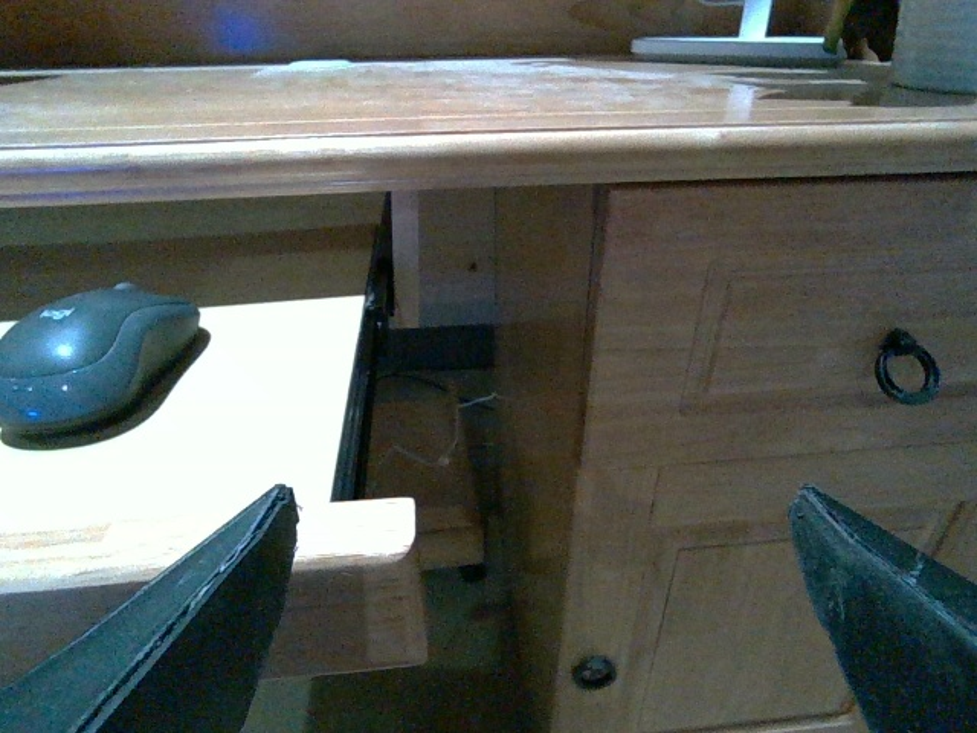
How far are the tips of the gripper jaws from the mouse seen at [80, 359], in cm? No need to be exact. Approximately 19 cm.
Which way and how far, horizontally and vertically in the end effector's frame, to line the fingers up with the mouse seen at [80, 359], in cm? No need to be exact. Left 15 cm / down 3 cm.
